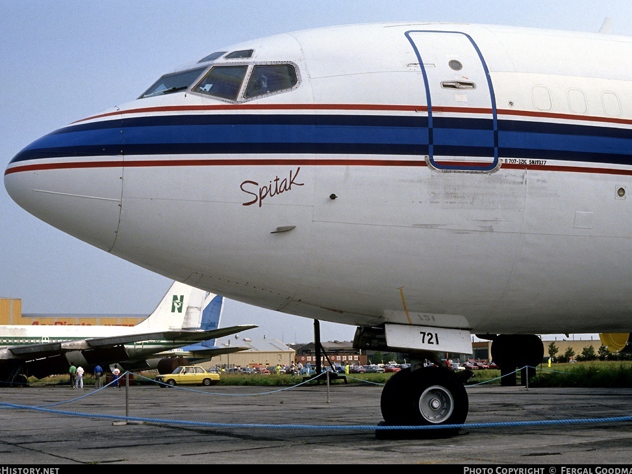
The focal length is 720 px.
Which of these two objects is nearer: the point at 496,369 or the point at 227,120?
the point at 227,120

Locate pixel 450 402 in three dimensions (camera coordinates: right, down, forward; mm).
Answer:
(1692, 2089, 9084)

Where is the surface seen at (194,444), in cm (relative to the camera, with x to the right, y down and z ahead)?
(-164, 281, 975)

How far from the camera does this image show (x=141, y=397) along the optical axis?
27085 mm

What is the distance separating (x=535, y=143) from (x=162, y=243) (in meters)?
4.51

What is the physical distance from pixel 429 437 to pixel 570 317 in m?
2.42

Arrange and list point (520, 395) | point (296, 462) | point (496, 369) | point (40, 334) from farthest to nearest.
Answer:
point (496, 369), point (40, 334), point (520, 395), point (296, 462)

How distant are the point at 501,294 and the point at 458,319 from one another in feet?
2.22

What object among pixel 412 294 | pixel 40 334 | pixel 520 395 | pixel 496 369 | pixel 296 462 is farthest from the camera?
pixel 496 369

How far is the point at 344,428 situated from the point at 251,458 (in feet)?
3.73

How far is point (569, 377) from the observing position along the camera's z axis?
1142 inches

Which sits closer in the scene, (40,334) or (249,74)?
(249,74)

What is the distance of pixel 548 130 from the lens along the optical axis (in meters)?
8.65

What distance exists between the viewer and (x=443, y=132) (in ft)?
27.8

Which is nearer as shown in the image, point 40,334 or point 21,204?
point 21,204

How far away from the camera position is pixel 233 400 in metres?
23.5

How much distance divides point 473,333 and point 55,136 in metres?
5.91

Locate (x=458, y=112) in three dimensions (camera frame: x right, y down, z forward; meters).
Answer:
(1.68, -1.47, 8.53)

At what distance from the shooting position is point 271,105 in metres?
8.46

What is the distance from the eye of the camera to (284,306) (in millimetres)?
9039

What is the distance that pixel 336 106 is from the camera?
8.46 m

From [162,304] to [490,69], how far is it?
143 ft

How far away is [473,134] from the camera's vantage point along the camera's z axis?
850 centimetres
